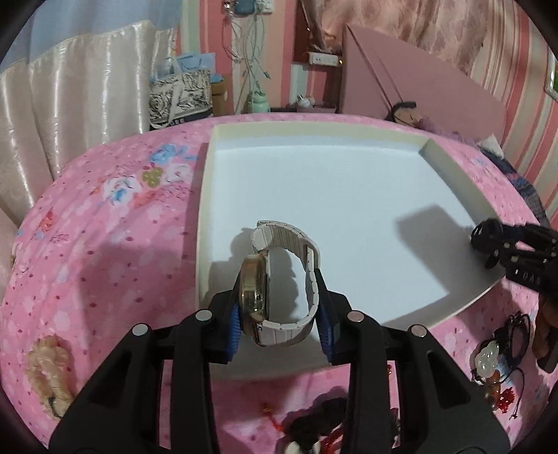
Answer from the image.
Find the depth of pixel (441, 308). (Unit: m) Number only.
0.129
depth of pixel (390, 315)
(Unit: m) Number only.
0.129
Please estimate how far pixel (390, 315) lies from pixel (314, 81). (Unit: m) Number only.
1.140
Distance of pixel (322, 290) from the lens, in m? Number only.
0.094
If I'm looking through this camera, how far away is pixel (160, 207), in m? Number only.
0.178
